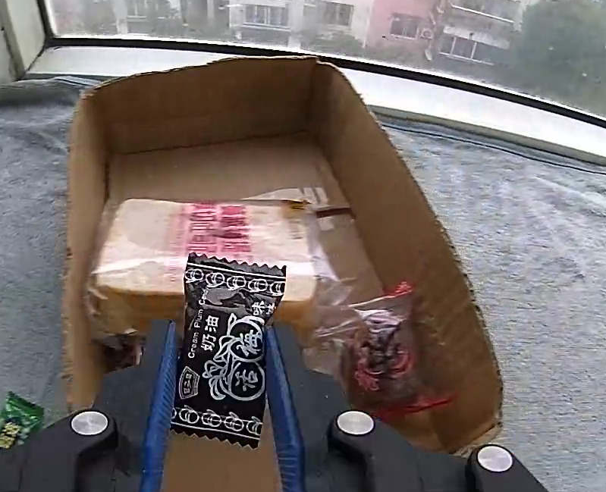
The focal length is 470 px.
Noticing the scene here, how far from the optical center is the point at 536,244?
31.2 centimetres

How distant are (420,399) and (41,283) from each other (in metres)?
0.218

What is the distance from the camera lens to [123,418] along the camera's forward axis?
0.081 metres

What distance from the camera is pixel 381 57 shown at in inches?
14.65

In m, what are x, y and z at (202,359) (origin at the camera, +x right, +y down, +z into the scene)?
(-0.026, 0.031, 0.121)

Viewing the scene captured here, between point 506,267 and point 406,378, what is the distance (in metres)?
0.138

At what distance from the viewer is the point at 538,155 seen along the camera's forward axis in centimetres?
37.1

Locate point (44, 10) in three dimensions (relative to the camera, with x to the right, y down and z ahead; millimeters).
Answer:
(-225, -213, 334)

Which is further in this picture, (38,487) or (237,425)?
(237,425)

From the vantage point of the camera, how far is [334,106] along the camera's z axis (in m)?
0.307

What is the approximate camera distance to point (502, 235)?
31.3cm

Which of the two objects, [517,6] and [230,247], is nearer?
[230,247]

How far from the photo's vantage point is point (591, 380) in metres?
0.252

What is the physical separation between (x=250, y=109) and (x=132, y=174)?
0.094 meters

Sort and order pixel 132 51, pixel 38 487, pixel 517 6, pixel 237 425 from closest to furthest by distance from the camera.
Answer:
1. pixel 38 487
2. pixel 237 425
3. pixel 517 6
4. pixel 132 51

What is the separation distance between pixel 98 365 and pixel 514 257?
0.875ft

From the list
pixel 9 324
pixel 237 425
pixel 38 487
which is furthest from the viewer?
pixel 9 324

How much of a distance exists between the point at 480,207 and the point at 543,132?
0.123 meters

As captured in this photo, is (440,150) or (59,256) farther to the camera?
(440,150)

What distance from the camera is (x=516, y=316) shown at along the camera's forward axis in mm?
275

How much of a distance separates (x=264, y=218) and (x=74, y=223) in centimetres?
9.4

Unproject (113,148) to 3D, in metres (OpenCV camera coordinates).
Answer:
(-0.131, -0.068, 0.301)

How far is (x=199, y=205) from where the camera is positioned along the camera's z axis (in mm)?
246
